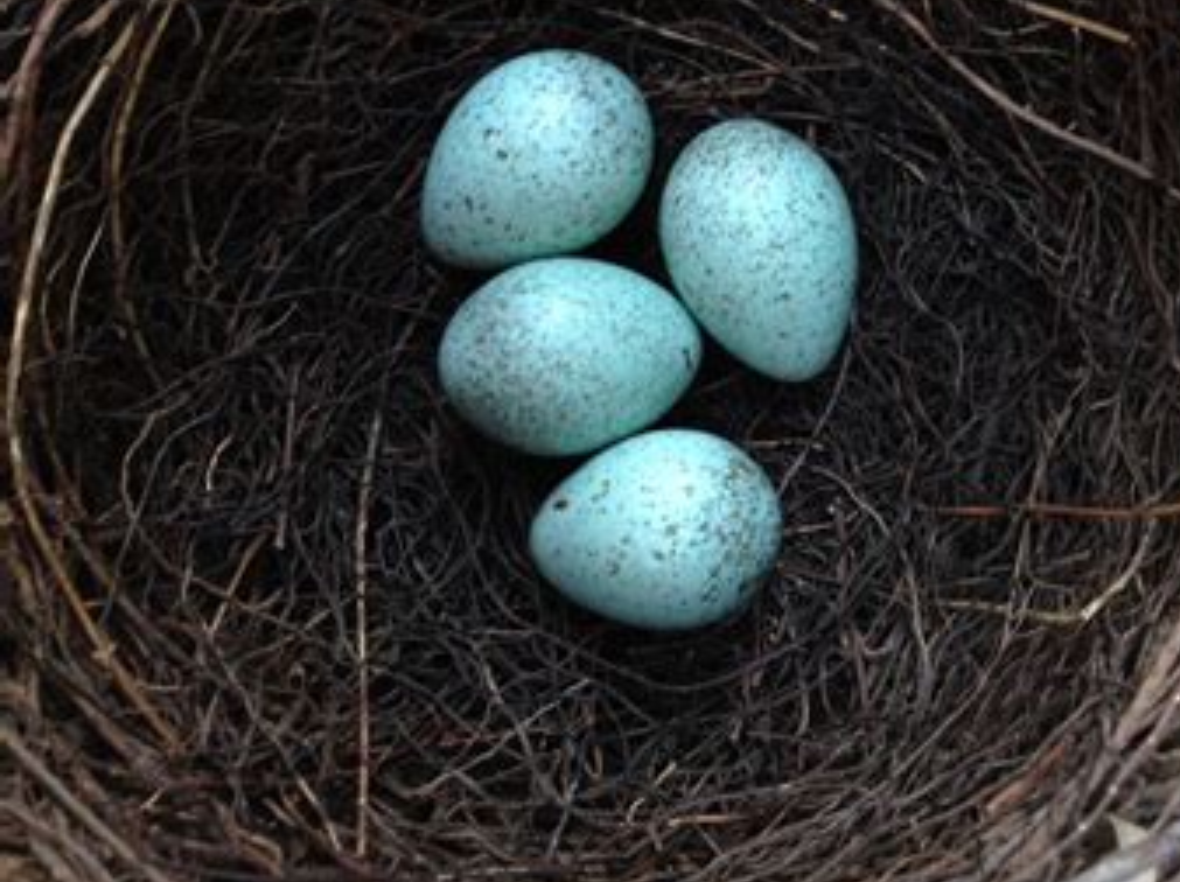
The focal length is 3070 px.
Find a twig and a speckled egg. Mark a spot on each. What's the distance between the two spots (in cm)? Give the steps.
Twig: at (358, 614), depth ≈ 31.8 cm
Speckled egg: at (761, 246), depth ≈ 31.2 cm
Gap in the image plane ≈ 5.6 cm
Depth gap = 31.8 - 31.2 = 0.6 cm
Total distance = √(gap in the image plane² + depth gap²) = √(5.6² + 0.6²) = 5.6 cm
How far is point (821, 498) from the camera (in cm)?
33.0
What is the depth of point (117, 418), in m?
0.313
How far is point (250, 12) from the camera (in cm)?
31.3
